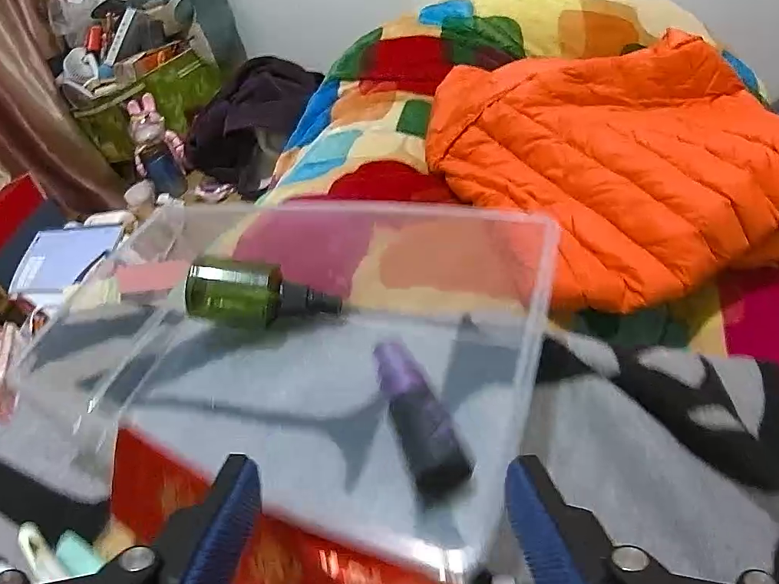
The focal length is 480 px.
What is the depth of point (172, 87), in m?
1.41
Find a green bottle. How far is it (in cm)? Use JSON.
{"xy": [236, 293], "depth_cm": 27.6}
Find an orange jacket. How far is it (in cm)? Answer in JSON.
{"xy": [619, 161], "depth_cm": 38.2}
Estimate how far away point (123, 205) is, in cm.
172.4
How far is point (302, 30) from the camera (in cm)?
149.4
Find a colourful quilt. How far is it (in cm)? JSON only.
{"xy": [389, 92], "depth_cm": 67.8}
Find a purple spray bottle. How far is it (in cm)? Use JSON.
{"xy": [424, 418], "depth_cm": 21.9}
